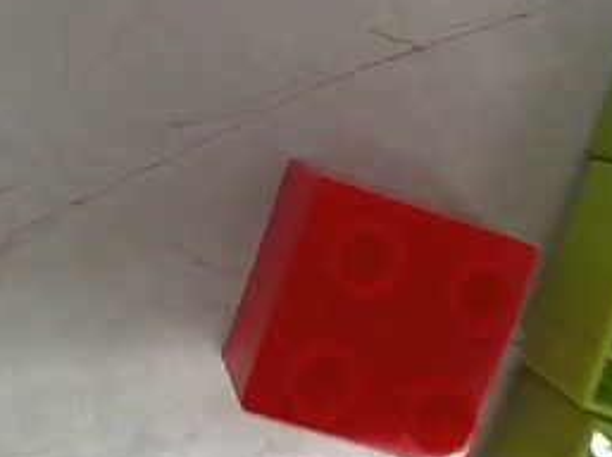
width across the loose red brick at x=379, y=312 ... 4 centimeters
